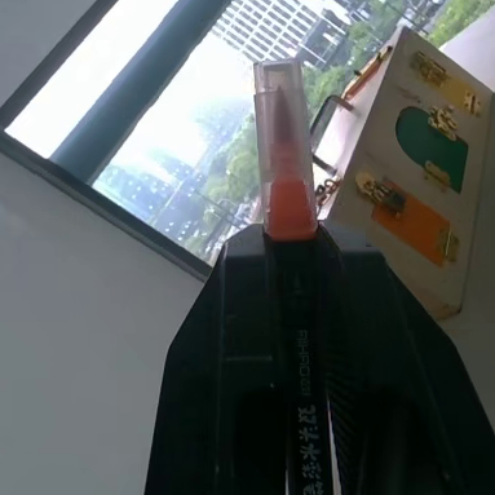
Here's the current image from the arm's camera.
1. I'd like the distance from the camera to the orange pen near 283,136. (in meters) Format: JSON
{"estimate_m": 0.095}
